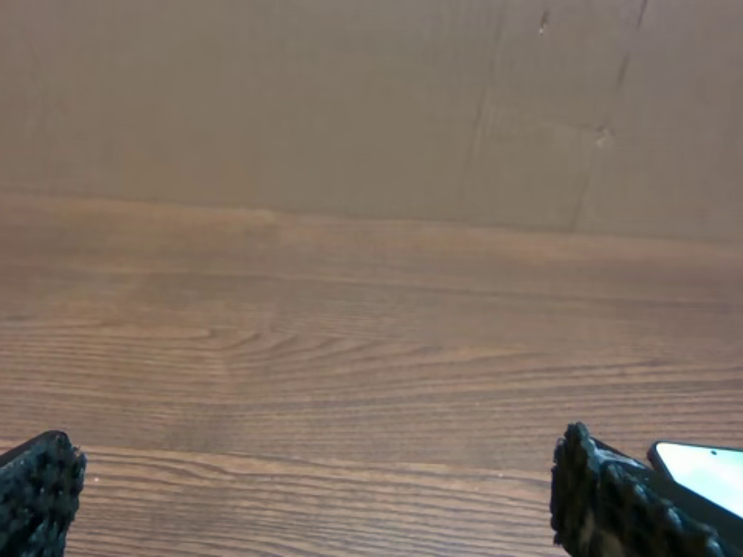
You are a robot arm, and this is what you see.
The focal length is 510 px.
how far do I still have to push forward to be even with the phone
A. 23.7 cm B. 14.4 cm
B
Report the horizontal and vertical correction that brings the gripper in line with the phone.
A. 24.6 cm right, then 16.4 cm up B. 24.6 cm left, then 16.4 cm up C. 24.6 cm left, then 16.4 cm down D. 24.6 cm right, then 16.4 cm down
D
